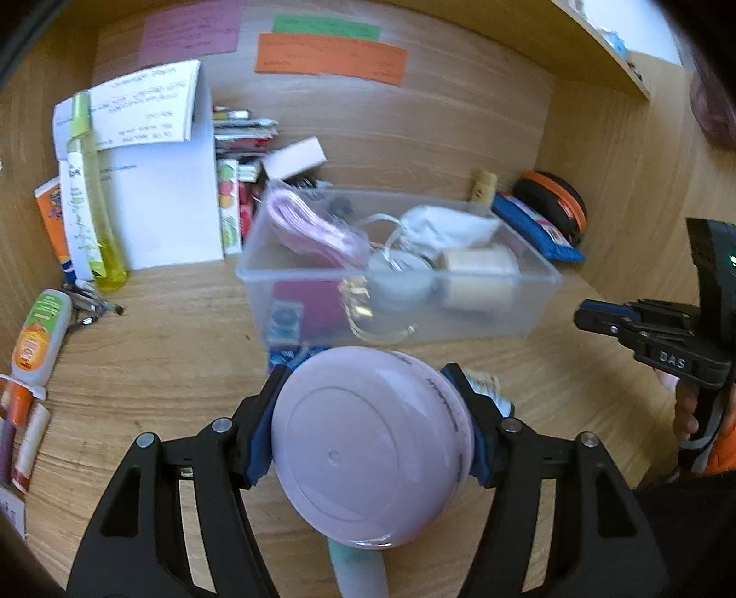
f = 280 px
Please tell me the depth of the spot at (244, 106) as seen from the camera. In m, please. Round it.

approx. 0.29 metres

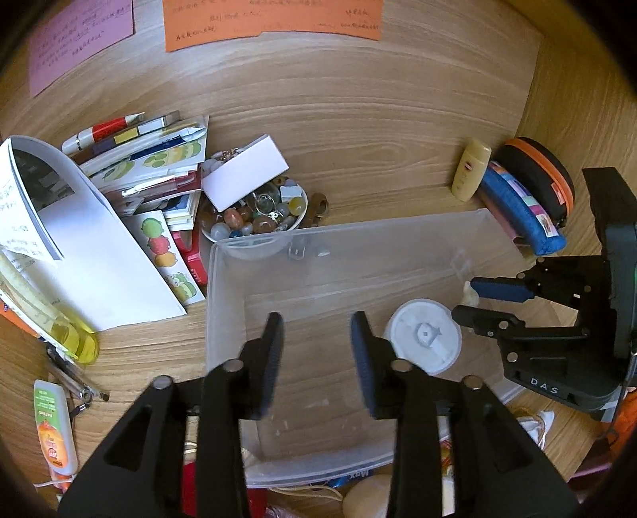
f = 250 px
Please tell me the depth of the shell at pixel (470, 293) as seen from the camera. In m, please. Round it.

approx. 0.17 metres

